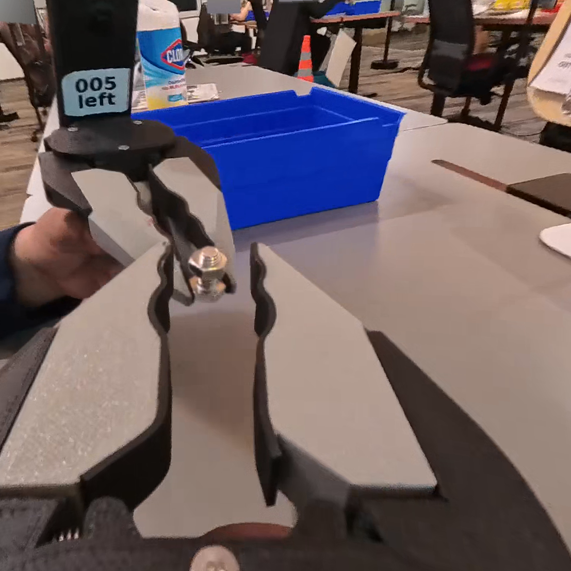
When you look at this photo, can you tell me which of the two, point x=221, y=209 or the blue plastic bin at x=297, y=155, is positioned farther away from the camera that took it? the blue plastic bin at x=297, y=155
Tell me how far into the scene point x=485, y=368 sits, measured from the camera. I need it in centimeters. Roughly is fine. 31 cm
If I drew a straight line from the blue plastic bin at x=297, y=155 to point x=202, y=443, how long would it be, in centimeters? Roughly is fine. 31 cm
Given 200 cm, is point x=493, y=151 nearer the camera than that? yes
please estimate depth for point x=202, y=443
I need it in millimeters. 244 mm
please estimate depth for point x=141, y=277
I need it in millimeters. 107 mm
